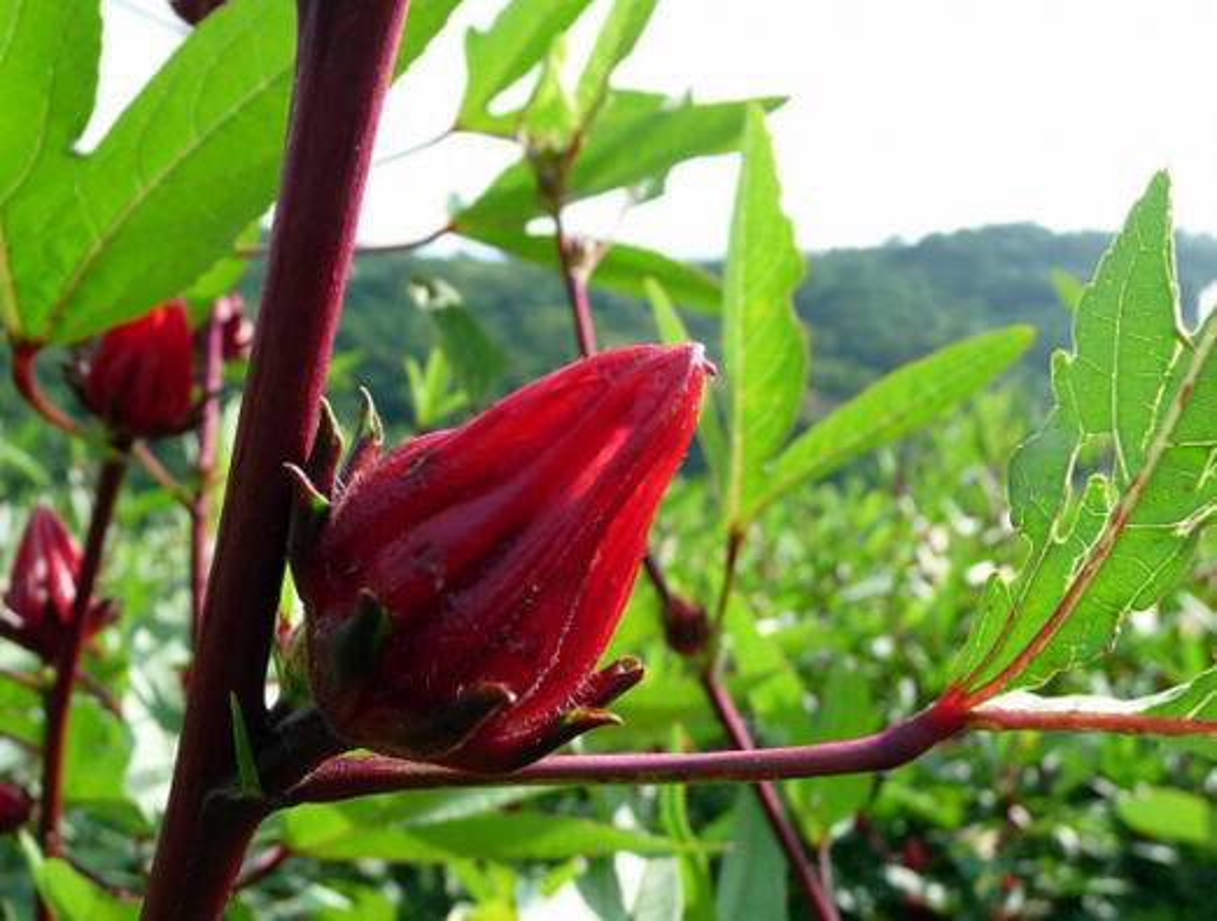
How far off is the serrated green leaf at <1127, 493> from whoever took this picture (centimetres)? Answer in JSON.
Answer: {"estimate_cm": 20.0}
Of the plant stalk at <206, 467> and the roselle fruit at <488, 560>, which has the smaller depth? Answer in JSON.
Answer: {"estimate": "roselle fruit"}
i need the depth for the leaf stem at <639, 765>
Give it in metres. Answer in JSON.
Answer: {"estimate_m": 0.193}
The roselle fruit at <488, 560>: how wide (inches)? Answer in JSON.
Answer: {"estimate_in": 1.4}
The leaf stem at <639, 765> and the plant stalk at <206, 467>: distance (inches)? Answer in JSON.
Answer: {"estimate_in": 8.8}
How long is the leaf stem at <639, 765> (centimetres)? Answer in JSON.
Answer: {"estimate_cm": 6.3}
